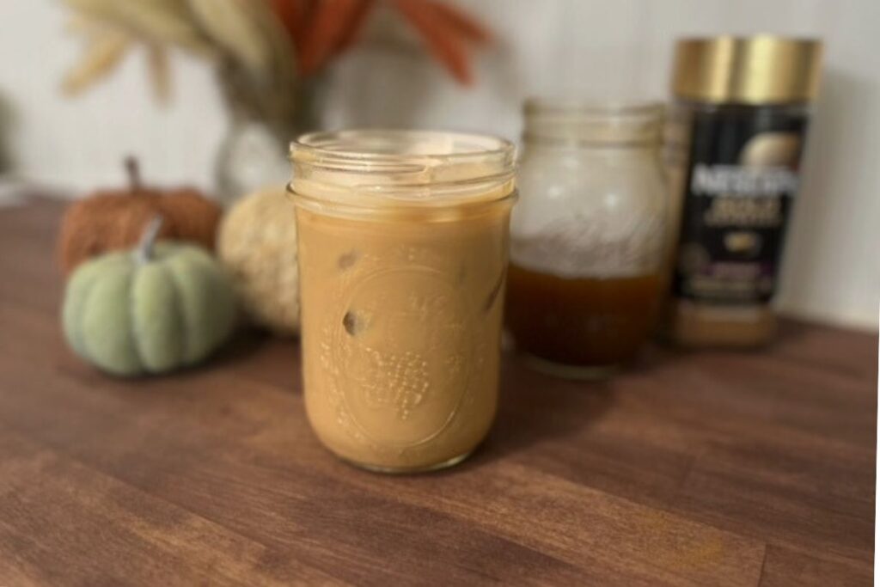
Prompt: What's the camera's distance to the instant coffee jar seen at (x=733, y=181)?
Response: Around 54.2 centimeters.

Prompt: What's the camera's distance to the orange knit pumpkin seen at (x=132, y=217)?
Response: Around 57.3 centimeters.

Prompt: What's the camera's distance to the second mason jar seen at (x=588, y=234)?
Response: Around 52.8 centimeters.

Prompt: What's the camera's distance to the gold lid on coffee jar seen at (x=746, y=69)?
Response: Around 52.2 centimeters.

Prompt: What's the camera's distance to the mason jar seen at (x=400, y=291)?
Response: Around 43.4 centimeters.

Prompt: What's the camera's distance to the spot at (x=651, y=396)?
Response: Around 52.4 centimeters.

